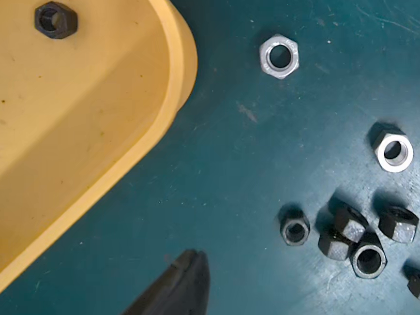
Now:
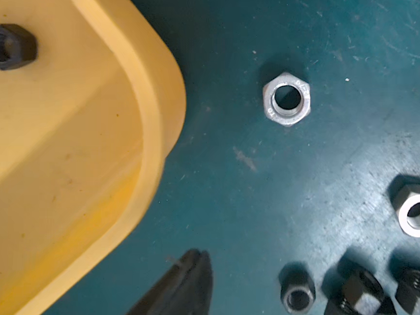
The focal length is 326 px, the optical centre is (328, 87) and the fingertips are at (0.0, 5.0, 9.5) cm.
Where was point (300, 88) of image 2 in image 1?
[290, 46]
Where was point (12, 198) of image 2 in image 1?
[54, 148]
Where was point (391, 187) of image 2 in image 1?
[370, 133]
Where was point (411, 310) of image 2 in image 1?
[391, 234]
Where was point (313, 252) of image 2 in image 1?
[307, 193]
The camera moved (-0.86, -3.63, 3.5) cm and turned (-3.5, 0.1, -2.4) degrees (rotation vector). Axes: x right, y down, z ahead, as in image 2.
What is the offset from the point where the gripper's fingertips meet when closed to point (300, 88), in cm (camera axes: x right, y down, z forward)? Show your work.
In image 1: (290, 46)
Lens distortion: small
With the camera's turn undone = (290, 46) rotated by (3.5, -0.1, 2.4) degrees = (291, 24)
Disparity in y = 24 - 88 = -64 px
Pixels from centre = 24 - 87 = -63 px
Depth = (focal length * move down - pixels from centre * move ahead) / disparity = (326 * (-3.63) - (-63) * 3.5) / (-64) = (-1183.38 - (-220.5)) / (-64) = -962.88 / (-64) = 15.0 cm
Right of the camera = (x - centre x) * depth / focal length = (300 - 328) * 15.0 / 326 = -1.3 cm
Down from the camera = (y - centre y) * depth / focal length = (88 - 87) * 15.0 / 326 = 0.0 cm
Offset = (right, down, depth) - fingertips = (-1.3, 0.0, 15.0) - (0.0, 5.0, 9.5) = (-1.3, -5.0, 5.5) cm
Between the fingers? no
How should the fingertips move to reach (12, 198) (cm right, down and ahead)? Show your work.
In image 1: (54, 148)
Lens distortion: small
With the camera's turn undone = (54, 148) rotated by (3.5, -0.1, 2.4) degrees = (53, 116)
Disparity in y = 116 - 198 = -82 px
Pixels from centre = 116 - 87 = 29 px
Depth = (focal length * move down - pixels from centre * move ahead) / disparity = (326 * (-3.63) - 29 * 3.5) / (-82) = (-1183.38 - 101.5) / (-82) = -1284.88 / (-82) = 15.7 cm
Right of the camera: about -15.3 cm
Down from the camera: about 5.0 cm
Offset = (right, down, depth) - fingertips = (-15.3, 5.0, 15.7) - (0.0, 5.0, 9.5) = (-15.3, 0.0, 6.2) cm
Between the fingers? no
